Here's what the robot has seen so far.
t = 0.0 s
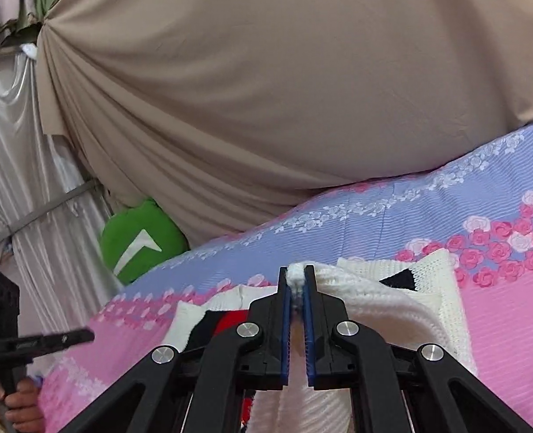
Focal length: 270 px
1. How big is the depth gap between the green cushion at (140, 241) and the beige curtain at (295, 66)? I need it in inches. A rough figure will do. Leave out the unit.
16
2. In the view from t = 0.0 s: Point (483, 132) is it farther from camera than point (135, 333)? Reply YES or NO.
NO
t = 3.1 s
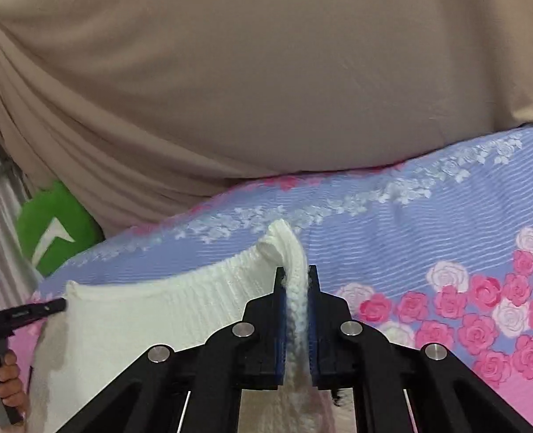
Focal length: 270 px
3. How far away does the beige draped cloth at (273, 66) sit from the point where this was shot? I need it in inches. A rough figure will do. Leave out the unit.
13
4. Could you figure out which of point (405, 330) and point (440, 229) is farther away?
point (440, 229)
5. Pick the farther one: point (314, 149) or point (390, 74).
point (314, 149)
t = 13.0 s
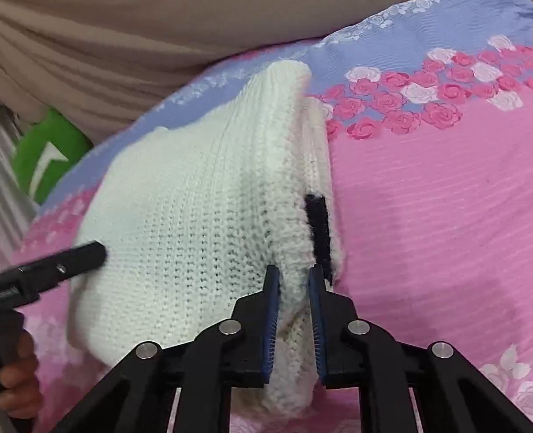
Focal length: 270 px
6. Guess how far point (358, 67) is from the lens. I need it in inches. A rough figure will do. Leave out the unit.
10
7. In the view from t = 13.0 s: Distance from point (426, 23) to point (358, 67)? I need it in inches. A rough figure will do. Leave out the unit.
5
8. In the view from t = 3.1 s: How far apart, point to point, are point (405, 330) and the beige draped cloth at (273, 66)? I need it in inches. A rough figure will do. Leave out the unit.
14
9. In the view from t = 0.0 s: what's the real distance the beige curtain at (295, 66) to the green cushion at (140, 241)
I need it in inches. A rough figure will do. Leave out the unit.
29
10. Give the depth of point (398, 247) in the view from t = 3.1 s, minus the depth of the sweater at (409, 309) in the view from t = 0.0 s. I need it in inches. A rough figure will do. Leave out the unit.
6
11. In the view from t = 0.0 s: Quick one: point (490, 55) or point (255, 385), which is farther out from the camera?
point (490, 55)
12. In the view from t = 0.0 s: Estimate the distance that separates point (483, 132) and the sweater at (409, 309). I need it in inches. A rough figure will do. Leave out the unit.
19
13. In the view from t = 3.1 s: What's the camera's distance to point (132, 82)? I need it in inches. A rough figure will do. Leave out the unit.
14
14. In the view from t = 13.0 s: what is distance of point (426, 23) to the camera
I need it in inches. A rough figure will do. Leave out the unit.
9
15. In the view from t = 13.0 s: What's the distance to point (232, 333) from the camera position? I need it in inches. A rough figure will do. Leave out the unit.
3
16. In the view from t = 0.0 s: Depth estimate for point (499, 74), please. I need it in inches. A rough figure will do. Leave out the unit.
12
